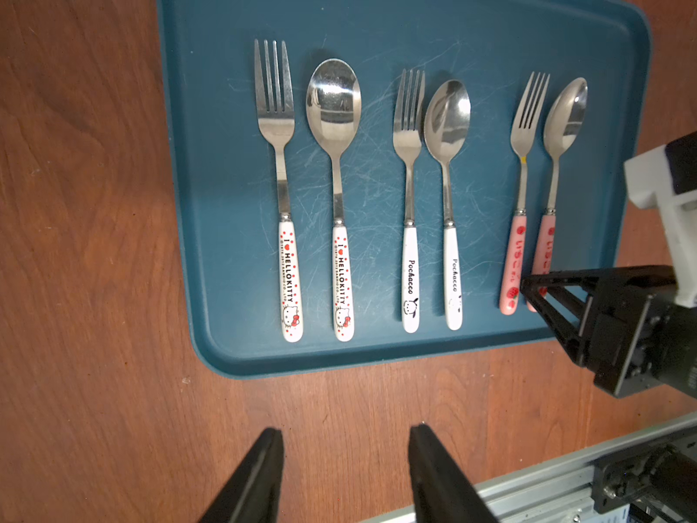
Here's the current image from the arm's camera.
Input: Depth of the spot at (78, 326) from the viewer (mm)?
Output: Around 190 mm
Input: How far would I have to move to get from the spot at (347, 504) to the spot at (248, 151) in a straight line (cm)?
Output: Around 29.7 cm
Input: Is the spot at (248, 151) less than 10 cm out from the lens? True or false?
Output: False
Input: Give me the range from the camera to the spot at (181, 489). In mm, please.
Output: Around 227 mm
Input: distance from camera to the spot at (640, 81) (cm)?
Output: Around 25.7 cm
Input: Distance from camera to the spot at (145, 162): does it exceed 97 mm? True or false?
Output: True
